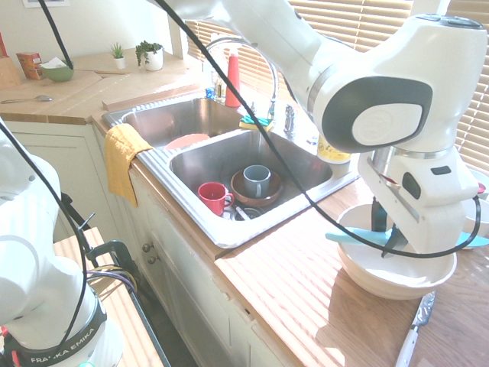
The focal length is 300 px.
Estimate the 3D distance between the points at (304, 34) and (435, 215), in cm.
25.6
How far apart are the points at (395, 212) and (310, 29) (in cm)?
26.7
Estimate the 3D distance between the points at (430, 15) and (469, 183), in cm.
17.8
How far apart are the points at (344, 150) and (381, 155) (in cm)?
8.8
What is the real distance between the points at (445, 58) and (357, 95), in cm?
8.9
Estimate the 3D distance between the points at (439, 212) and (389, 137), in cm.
11.1
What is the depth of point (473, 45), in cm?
27.5
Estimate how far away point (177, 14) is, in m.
0.24
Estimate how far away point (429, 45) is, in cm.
27.8
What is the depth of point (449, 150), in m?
0.34
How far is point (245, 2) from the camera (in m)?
0.30
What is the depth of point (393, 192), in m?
0.41
